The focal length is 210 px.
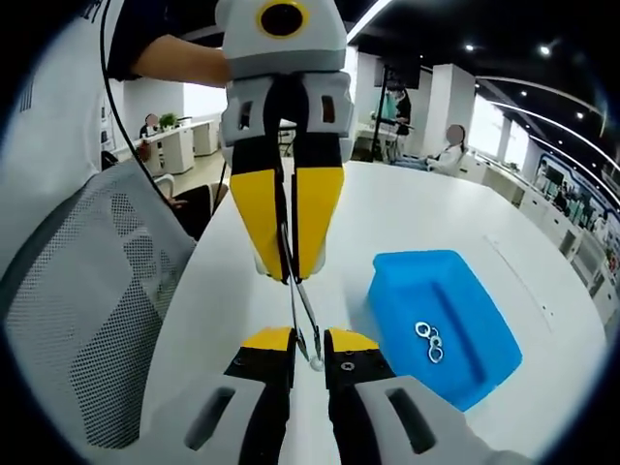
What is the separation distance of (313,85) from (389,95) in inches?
73.45

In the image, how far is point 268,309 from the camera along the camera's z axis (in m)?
0.195

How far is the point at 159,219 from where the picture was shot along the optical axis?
216 millimetres

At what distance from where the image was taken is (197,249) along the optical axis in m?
0.259

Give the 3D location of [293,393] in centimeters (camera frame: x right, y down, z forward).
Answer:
(-1.5, 12.6, 12.8)

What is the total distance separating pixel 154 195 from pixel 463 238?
0.531 meters

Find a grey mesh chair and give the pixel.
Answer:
(98, 321)

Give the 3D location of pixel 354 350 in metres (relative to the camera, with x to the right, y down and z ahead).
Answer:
(0.019, 0.053, 0.083)

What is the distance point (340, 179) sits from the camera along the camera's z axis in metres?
0.085

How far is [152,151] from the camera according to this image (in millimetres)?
2414

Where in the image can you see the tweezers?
[307, 308]

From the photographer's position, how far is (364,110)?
3.403m

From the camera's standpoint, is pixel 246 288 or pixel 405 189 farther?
pixel 405 189

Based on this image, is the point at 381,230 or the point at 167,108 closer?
the point at 381,230

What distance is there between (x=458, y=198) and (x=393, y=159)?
71.22 inches

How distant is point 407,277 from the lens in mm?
217

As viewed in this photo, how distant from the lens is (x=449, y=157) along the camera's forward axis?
1.593m

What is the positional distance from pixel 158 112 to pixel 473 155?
20.372 ft

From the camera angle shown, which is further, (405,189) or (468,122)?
(468,122)
